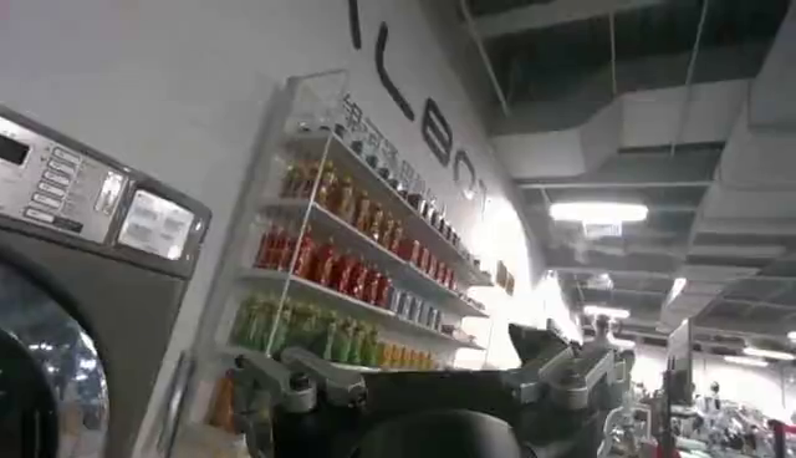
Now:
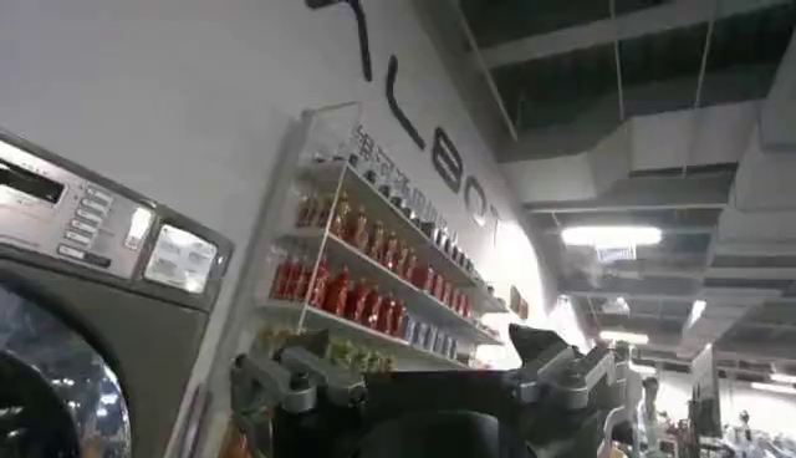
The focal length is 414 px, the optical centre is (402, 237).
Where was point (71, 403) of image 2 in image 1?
[50, 368]
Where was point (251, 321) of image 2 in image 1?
[235, 290]
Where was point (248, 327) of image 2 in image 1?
[232, 297]
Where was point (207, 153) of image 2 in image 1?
[189, 119]
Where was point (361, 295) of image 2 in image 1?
[346, 266]
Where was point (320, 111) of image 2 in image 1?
[306, 79]
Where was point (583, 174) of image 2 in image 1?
[574, 150]
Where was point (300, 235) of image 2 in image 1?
[284, 205]
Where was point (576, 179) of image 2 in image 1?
[566, 155]
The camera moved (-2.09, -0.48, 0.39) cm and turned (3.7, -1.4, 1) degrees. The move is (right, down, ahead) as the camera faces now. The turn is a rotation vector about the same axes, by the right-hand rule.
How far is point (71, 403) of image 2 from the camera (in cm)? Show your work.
Match in image 1: (50, 368)
Lens distortion: small
With the camera's turn undone = (50, 368) rotated by (-3.7, 1.4, -1) degrees = (62, 401)
Parallax in x = 62 - 71 = -9 px, too small to triangulate
Depth by eye ≈ 52.4 cm
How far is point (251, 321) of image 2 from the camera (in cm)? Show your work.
Match in image 1: (235, 290)
Lens distortion: small
With the camera's turn undone = (235, 290) rotated by (-3.7, 1.4, -1) degrees = (246, 320)
Parallax in x = 246 - 251 = -5 px, too small to triangulate
Depth by eye ≈ 177.8 cm
